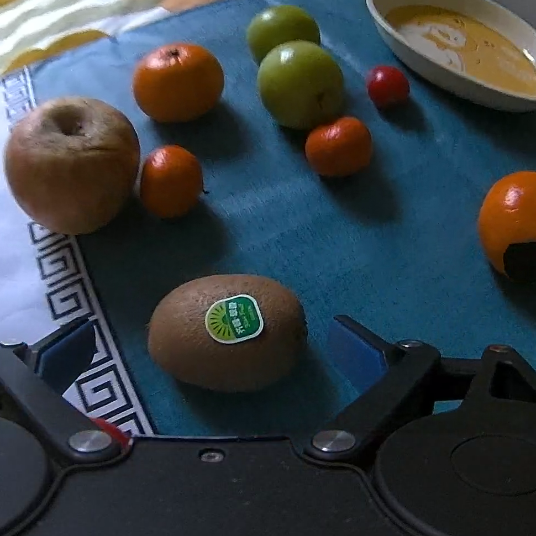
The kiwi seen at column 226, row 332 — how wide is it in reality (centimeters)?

6.3 centimeters

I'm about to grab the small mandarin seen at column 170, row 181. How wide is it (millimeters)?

32 millimeters

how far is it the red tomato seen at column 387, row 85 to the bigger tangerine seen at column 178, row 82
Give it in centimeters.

13.6 centimeters

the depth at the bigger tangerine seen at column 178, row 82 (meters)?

0.232 meters

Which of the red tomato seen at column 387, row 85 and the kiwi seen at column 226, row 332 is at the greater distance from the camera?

The red tomato

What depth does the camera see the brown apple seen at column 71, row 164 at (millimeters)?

173 millimeters

